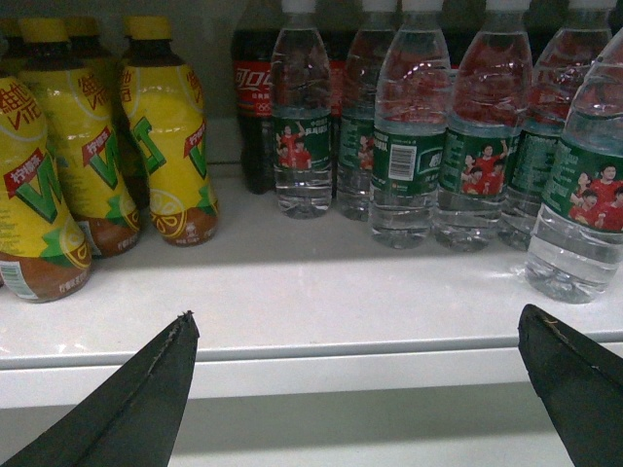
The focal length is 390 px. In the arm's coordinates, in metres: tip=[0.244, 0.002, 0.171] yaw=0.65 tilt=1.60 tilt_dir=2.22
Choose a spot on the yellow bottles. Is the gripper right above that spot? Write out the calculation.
Yellow bottles: pixel (166, 146)
Spot straight below the gripper: below the picture
Offset right in the picture ≈ -0.140 m
Offset up in the picture ≈ 0.260 m
Picture right, in the arm's axes = (cos(yaw), sin(yaw)) = (cos(0.65), sin(0.65)) = (0.796, 0.605)
Picture up, in the arm's axes = (-sin(yaw), cos(yaw)) = (-0.605, 0.796)
Move = offset right × picture right + offset up × picture up = -0.140 × (0.796, 0.605) + 0.260 × (-0.605, 0.796) = (-0.269, 0.122) m
Goal = tip + move = (0.244, 0.002) + (-0.269, 0.122) = (-0.025, 0.124) m
Distance to move = √((-0.269)² + 0.122²) = 0.295 m
Lined up (within 0.02 m)? 0.295 ≥ 0.02, so no
